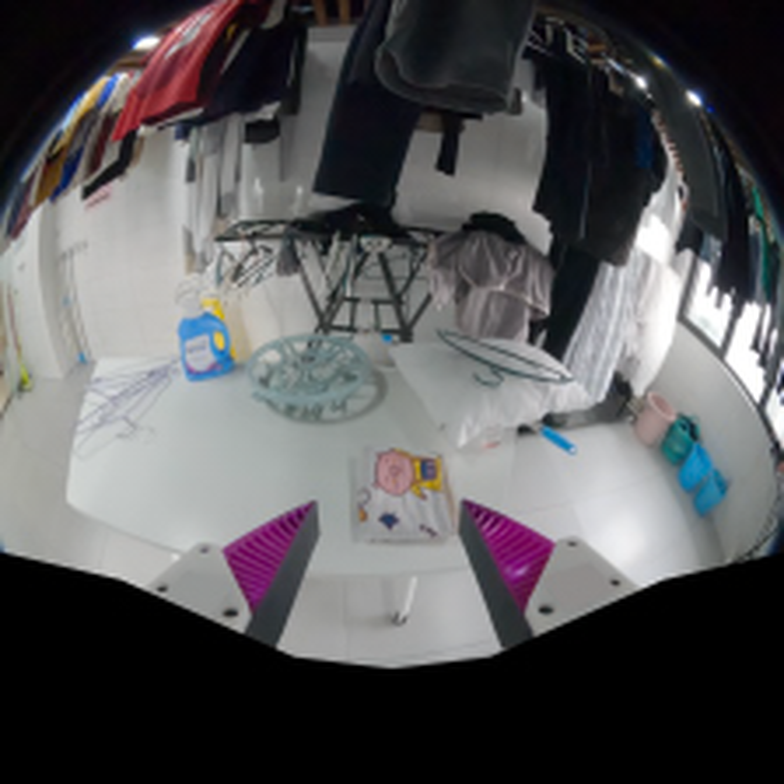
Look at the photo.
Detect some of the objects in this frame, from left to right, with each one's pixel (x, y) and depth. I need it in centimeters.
- blue detergent bottle: [204, 344]; 70.1 cm
- black drying rack: [253, 232]; 106.7 cm
- wire clothes hanger: [495, 379]; 65.5 cm
- gray shirt: [495, 285]; 115.8 cm
- black pants: [575, 271]; 118.1 cm
- white garment: [596, 348]; 154.3 cm

